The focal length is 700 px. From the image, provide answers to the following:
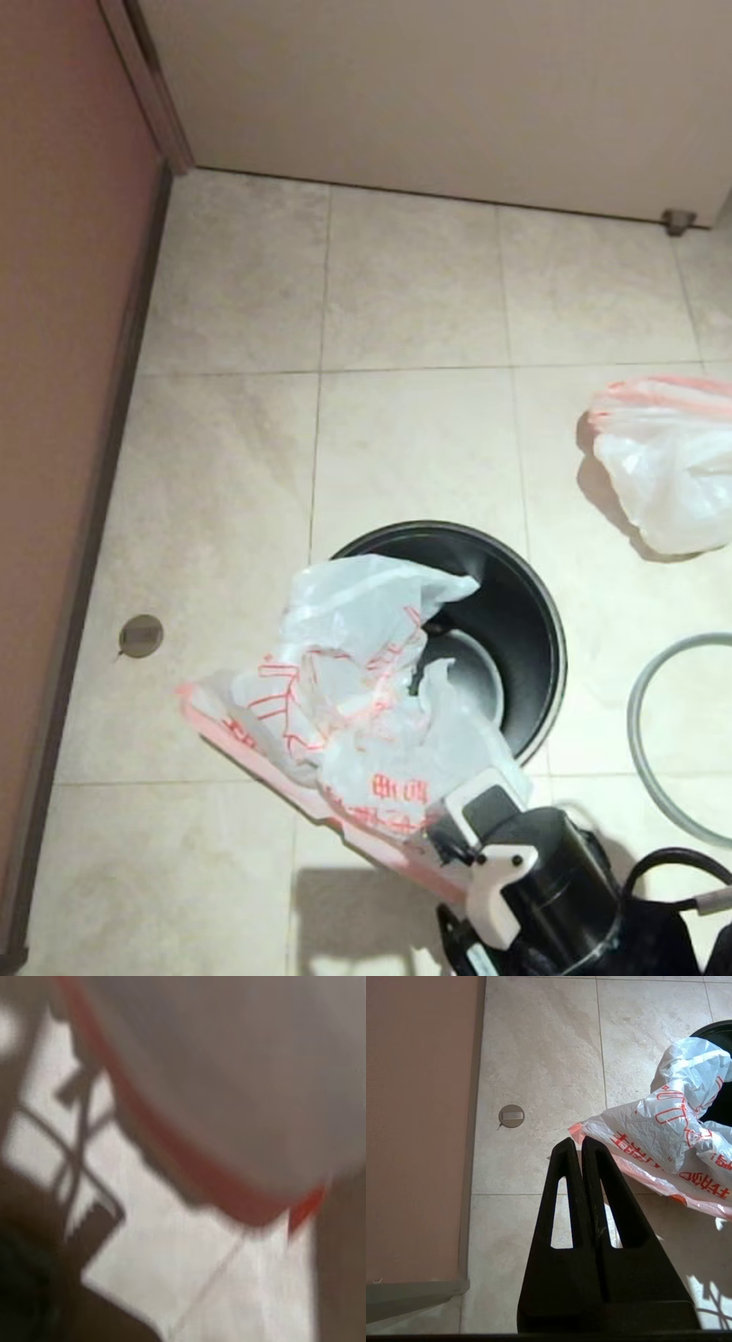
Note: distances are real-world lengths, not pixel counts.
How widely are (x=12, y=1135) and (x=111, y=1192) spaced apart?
0.070 meters

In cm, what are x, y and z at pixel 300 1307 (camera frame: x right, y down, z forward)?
(7.5, 9.5, 45.3)

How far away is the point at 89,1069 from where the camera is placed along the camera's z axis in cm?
41.1

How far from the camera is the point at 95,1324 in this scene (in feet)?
1.553

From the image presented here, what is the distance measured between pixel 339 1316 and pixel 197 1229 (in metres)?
0.109

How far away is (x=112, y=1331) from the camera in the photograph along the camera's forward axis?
0.474 m

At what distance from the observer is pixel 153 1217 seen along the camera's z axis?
1.433 ft

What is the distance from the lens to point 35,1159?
1.410 ft

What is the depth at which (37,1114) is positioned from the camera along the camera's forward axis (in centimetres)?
41.8

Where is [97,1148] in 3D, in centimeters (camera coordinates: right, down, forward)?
(-5.2, -0.7, 42.3)

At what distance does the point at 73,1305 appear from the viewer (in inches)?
18.46

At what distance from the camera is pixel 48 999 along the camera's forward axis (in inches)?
15.46

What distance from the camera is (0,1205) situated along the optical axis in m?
0.445

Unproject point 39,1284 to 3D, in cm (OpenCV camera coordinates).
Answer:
(-7.7, 6.7, 38.3)
